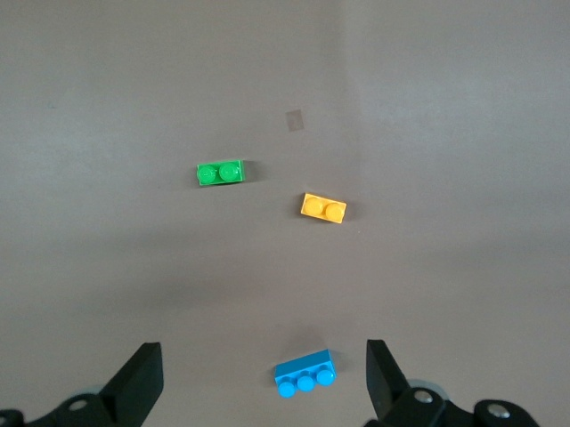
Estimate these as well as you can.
Operator: In a y-up frame laid over the photo, is the y component of the offset vector from the green two-stud brick at (x=223, y=173) toward the block at (x=307, y=371) positive or negative?
Robot: negative
Operator: Reading the image line by line, starting at the top like a page of text, which of the block at (x=307, y=371) or the green two-stud brick at (x=223, y=173) comes later?
Robot: the block
